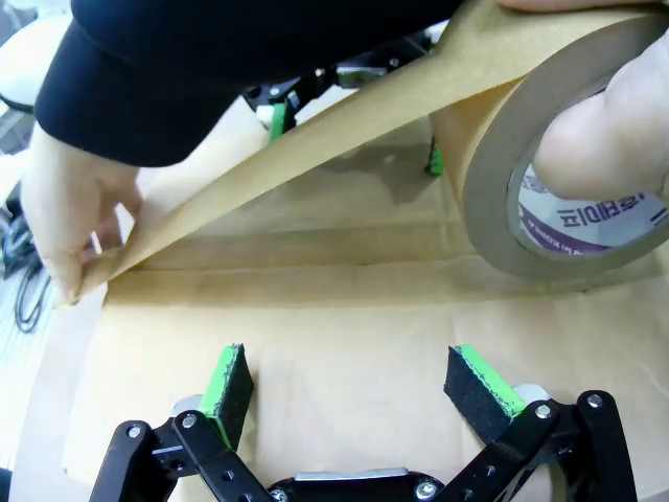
Comparing how far the spot at [407, 293] and the spot at [581, 359] are from the camera, the nearer is the spot at [581, 359].
Between the spot at [394, 432] and the spot at [305, 253], the lens is nearest to the spot at [394, 432].
The depth at the spot at [111, 397] is 0.271m.
Of the spot at [36, 271] and the spot at [318, 365], the camera is farther from the spot at [36, 271].
